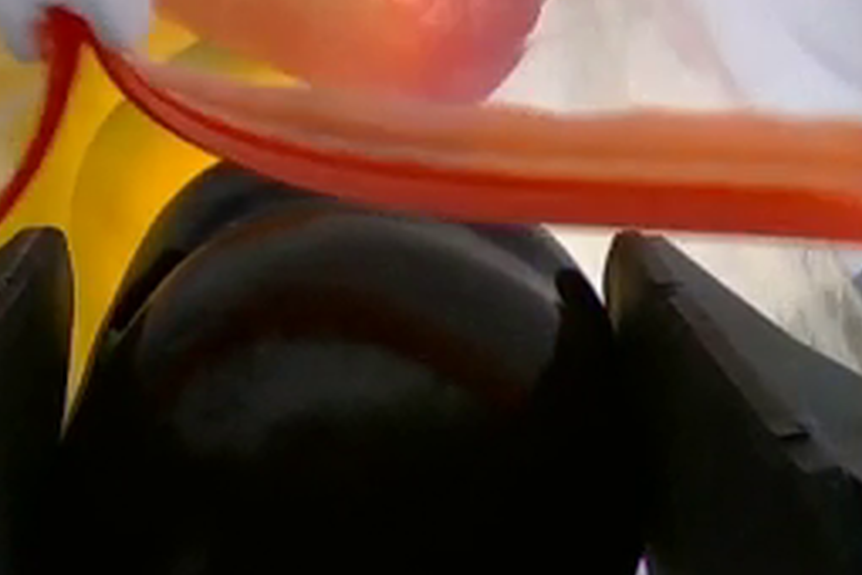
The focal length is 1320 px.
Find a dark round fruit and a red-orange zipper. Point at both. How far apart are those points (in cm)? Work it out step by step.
Dark round fruit: at (353, 509), depth ~ 11.0 cm
Red-orange zipper: at (633, 160), depth ~ 10.5 cm
Offset across the image ~ 3.7 cm
Depth offset = 11.0 - 10.5 = 0.5 cm
Total distance = sqrt(offset across the image**2 + depth offset**2) = sqrt(3.7**2 + 0.5**2) = 3.7 cm
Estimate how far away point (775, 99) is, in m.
0.468
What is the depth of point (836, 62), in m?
0.489
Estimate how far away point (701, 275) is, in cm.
13.0
